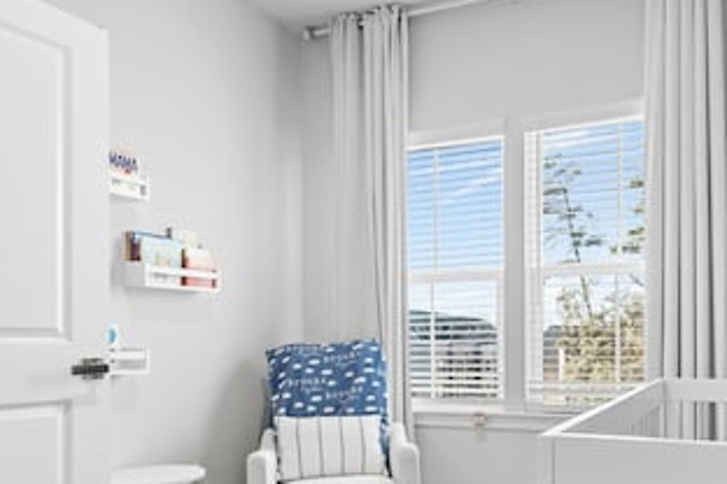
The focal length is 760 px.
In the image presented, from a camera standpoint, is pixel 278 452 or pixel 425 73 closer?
pixel 278 452

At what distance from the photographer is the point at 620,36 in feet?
10.6

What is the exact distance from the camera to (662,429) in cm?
200

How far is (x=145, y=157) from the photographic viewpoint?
3141 mm

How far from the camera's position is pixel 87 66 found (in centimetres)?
252

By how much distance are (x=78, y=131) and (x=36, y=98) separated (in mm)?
141

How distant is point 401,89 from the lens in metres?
3.68

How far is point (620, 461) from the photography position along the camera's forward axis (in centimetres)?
87

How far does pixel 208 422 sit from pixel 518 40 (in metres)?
2.19

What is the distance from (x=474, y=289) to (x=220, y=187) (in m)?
1.23

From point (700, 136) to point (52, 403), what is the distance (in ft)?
8.02

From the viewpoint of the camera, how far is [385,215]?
11.9 ft

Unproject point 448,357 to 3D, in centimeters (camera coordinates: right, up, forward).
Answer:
(41, -56, 359)

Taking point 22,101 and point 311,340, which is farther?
point 311,340

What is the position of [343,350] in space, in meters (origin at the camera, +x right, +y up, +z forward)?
(-0.08, -0.48, 3.34)

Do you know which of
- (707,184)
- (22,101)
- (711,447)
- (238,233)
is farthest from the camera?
(238,233)

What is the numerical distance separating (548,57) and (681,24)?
24.2 inches

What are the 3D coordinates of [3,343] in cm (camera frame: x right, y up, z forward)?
(-96, -28, 219)

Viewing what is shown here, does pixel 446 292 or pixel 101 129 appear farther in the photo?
pixel 446 292

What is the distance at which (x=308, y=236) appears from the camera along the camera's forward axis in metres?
4.00

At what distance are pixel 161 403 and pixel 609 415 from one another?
2179mm

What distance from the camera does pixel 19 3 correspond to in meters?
2.36

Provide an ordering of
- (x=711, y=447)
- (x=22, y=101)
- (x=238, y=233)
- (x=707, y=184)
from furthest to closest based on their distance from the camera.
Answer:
(x=238, y=233) > (x=707, y=184) > (x=22, y=101) > (x=711, y=447)
